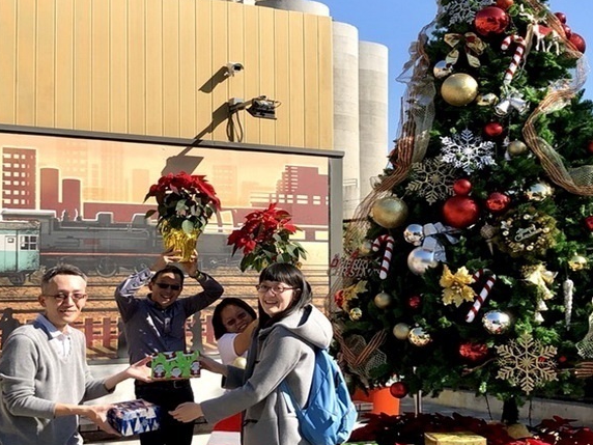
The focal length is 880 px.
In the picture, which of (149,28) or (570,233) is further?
(149,28)

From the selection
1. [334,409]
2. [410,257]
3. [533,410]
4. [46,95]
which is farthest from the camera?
[533,410]

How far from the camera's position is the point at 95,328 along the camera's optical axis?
8368 millimetres

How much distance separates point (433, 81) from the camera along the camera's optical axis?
5.66 m

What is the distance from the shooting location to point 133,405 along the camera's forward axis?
394cm

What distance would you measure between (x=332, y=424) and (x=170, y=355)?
1.27m

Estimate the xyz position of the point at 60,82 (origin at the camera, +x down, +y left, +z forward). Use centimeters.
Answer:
(-132, 222, 826)

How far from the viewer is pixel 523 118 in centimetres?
538

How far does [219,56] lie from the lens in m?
9.17

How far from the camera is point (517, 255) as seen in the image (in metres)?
5.14

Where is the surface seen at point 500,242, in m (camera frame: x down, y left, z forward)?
(0.12, -1.20, 5.19)

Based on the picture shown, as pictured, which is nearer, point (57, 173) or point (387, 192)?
point (387, 192)

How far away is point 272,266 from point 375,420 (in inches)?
88.0

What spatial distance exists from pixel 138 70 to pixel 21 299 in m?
2.51

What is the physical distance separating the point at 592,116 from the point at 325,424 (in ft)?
9.45

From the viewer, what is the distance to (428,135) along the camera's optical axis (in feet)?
18.0

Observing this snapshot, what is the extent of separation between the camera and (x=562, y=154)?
17.7 ft

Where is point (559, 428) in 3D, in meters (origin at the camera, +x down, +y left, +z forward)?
(1.31, -1.67, 5.58)

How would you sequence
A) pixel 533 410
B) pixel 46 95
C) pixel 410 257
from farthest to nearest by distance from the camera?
1. pixel 533 410
2. pixel 46 95
3. pixel 410 257

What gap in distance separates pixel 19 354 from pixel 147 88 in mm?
5289

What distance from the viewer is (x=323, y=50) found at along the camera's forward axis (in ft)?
32.2

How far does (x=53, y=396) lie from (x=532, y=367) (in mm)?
2705
